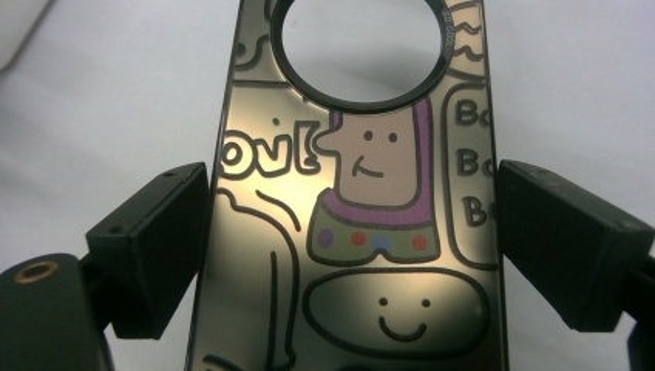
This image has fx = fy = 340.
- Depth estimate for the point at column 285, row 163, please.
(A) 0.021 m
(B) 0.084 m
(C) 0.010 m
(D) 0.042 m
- (B)
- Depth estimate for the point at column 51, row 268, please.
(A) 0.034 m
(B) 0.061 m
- (B)
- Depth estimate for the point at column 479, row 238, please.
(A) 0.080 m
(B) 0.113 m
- (A)
